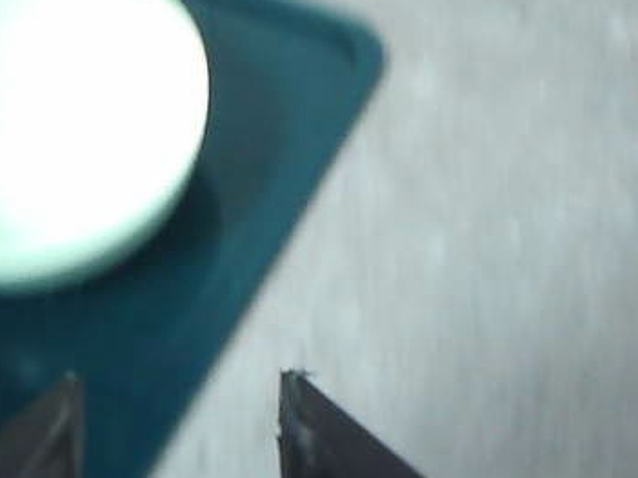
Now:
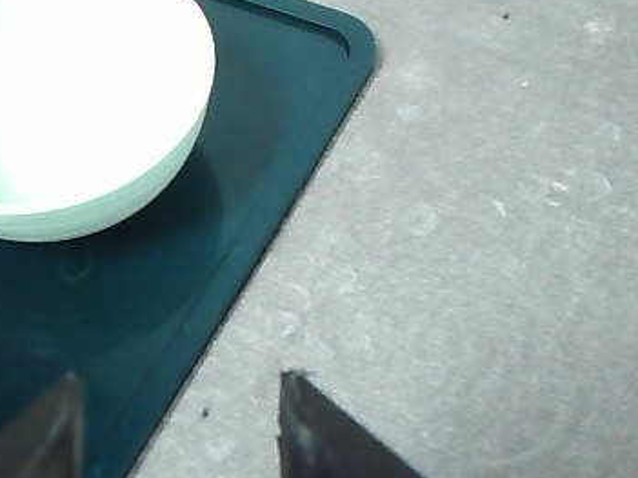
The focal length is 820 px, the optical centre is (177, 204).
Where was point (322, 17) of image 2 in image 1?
[325, 15]
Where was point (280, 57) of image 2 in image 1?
[281, 58]
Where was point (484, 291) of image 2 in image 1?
[496, 324]
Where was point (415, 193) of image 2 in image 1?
[424, 213]
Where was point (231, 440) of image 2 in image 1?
out of view
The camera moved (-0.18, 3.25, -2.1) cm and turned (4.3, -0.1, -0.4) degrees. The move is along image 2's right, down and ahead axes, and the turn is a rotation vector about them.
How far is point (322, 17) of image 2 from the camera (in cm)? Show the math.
Match in image 1: (325, 15)
Lens distortion: small
Corrected for the turn = (325, 15) rotated by (-4.3, 0.1, 0.4) degrees = (325, 80)
Shift in y = 80 − 17 = 63 px
Pixels from centre = 80 − 204 = -124 px
Depth = (focal length × move down − pixels from centre × move ahead) / shift = (820 × 3.25 − (-124) × (-2.1)) / 63 = (2665 − 260.4) / 63 = 2404.6 / 63 = 38.2 cm
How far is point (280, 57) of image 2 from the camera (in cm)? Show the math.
Match in image 1: (281, 58)
Lens distortion: small
Corrected for the turn = (281, 58) rotated by (-4.3, 0.1, 0.4) degrees = (282, 121)
Shift in y = 121 − 57 = 64 px
Pixels from centre = 121 − 204 = -83 px
Depth = (focal length × move down − pixels from centre × move ahead) / shift = (820 × 3.25 − (-83) × (-2.1)) / 64 = (2665 − 174.3) / 64 = 2490.7 / 64 = 38.9 cm
